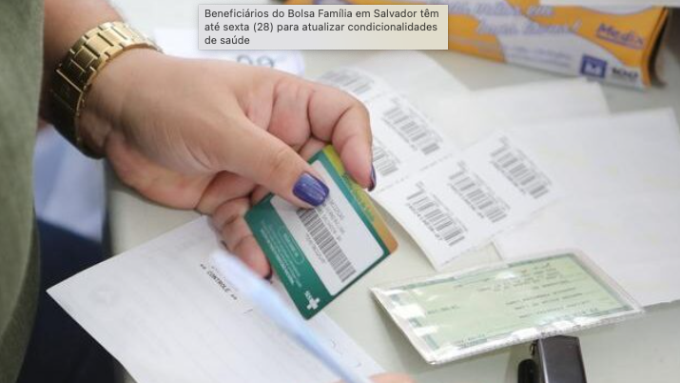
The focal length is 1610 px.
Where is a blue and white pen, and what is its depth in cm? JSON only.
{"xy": [292, 323], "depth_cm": 63.9}
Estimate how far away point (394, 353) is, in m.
0.784
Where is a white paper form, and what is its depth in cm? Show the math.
Location: (198, 336)
Opposite edges: (76, 275), (380, 372)
Size in the image = √((380 − 76)² + (372 − 275)²) = 319 px
Physical size ≈ 15.5 cm
Distance from the camera = focal length × physical size ÷ size in the image = 1610 × 15.5 ÷ 319 = 78.2 cm
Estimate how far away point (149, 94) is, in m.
0.832
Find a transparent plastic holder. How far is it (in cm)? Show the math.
Location: (503, 304)
Opposite edges: (393, 319), (625, 292)
Size in the image = √((625 − 393)² + (319 − 292)²) = 234 px
Physical size ≈ 11.5 cm
Distance from the camera = focal length × physical size ÷ size in the image = 1610 × 11.5 ÷ 234 = 79.1 cm
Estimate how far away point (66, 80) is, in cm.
85.6
